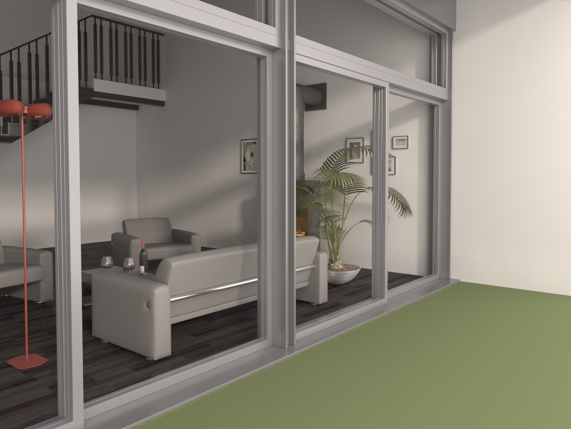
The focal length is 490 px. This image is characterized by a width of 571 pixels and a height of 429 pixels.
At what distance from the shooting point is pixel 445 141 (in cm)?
609

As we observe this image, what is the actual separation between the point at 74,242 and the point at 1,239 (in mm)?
7126

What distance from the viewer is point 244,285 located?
4.19 meters

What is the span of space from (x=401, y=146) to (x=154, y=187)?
18.0 ft

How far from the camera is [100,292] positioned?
3.78m

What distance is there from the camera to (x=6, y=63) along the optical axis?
30.7 feet

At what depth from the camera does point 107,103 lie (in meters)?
9.77

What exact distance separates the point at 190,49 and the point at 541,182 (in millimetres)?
6469

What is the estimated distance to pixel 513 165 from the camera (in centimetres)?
568

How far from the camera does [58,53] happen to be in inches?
95.7

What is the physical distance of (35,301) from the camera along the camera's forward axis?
16.6 ft

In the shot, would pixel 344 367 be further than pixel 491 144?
No

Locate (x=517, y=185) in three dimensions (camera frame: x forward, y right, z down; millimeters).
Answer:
(5669, 2658, -116)

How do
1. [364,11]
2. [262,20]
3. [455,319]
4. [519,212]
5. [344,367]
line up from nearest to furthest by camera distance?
[344,367] → [262,20] → [455,319] → [519,212] → [364,11]

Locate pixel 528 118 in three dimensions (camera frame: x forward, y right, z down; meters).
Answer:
(5.57, 2.74, -0.87)

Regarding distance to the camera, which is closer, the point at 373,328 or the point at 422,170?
the point at 373,328

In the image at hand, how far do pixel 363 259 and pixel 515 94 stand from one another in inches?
114

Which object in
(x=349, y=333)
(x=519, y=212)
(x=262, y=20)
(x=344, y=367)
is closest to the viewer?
(x=344, y=367)

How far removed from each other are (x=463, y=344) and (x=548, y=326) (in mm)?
1008

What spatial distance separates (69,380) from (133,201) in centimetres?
826

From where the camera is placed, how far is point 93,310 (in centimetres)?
386

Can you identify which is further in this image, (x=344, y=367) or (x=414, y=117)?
(x=414, y=117)

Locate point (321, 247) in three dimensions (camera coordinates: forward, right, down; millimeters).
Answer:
(7448, 542, 780)
